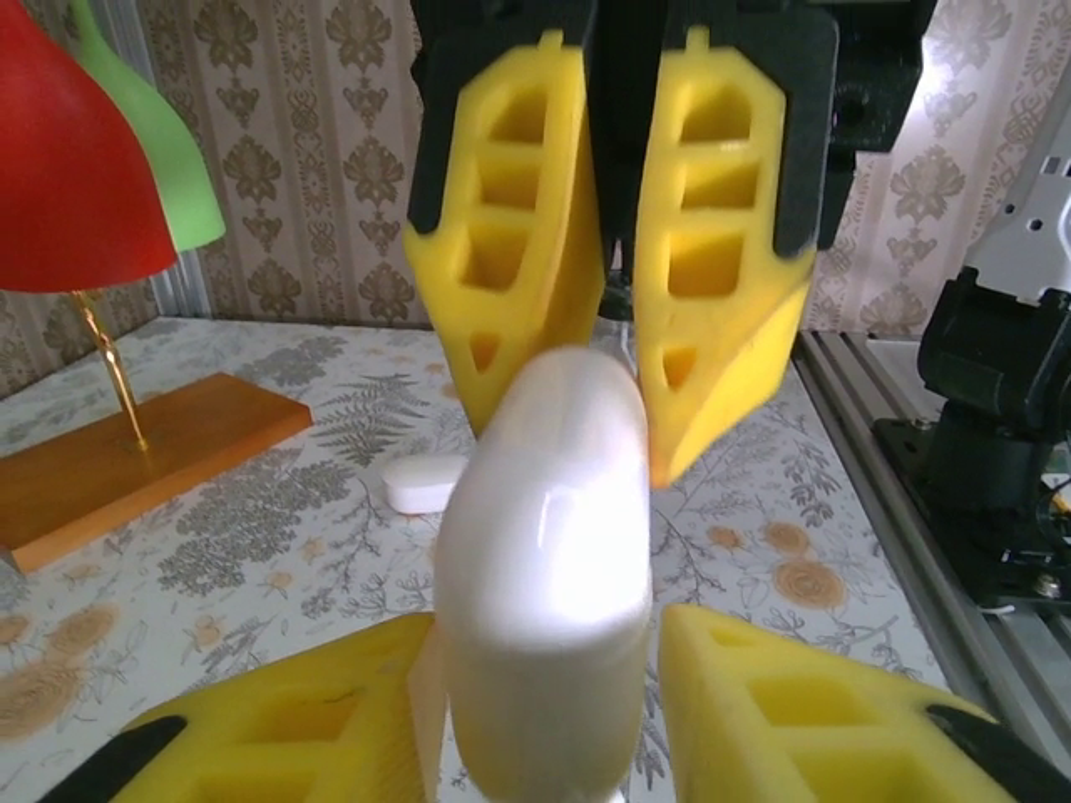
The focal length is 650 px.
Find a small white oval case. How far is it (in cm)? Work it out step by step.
Pixel: (419, 480)
Edge pixels: (424, 455), (424, 512)
Apparent size = 512 - 455 = 57 px
Real size ≈ 3.8 cm
Distance from the camera = focal length * real size / apparent size = 650 * 3.8 / 57 = 43.3 cm
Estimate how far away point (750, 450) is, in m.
0.496
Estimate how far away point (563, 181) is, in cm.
9.9
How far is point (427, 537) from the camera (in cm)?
40.6
